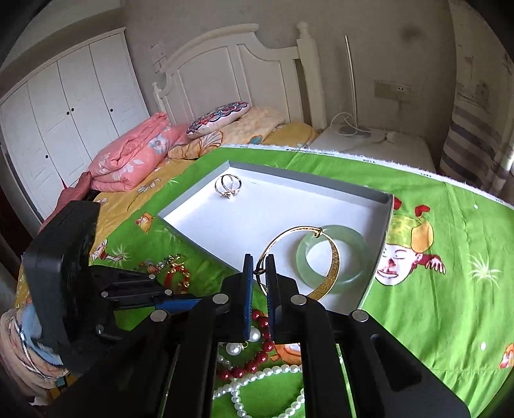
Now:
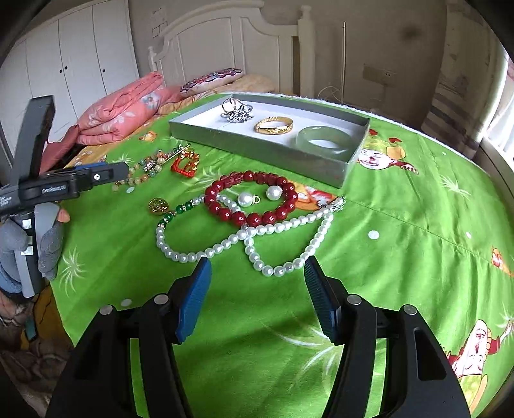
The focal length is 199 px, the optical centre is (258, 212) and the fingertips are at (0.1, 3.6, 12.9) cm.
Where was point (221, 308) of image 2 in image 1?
out of view
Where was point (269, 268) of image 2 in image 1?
[249, 417]
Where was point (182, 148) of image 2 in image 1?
[173, 259]
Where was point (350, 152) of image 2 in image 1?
[366, 277]
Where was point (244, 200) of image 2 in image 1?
[231, 348]
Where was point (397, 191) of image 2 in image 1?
[412, 318]
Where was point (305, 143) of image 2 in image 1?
[307, 269]
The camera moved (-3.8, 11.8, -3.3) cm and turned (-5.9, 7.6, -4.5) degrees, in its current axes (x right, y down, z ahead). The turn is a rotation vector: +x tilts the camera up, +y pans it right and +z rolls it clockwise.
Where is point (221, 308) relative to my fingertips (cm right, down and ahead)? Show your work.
Same point in image 1: out of view, so can't triangulate
Depth by eye: about 11.9 cm
Right of the camera: about -2.5 cm
Down from the camera: about 6.4 cm
Offset = (right, down, depth) - fingertips = (-2.5, 6.4, 11.9) - (0.1, 3.6, 12.9) = (-2.6, 2.8, -1.0) cm
Between the fingers? no
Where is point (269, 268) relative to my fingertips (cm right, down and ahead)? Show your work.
Same point in image 1: (249, 417)
Lens distortion: too large to triangulate
Depth by eye: about 13.6 cm
Right of the camera = (x - centre x) * depth / focal length = (269 - 258) * 13.6 / 199 = 0.8 cm
Down from the camera = (y - centre y) * depth / focal length = (268 - 212) * 13.6 / 199 = 3.8 cm
Offset = (right, down, depth) - fingertips = (0.8, 3.8, 13.6) - (0.1, 3.6, 12.9) = (0.7, 0.2, 0.7) cm
Between the fingers? maybe
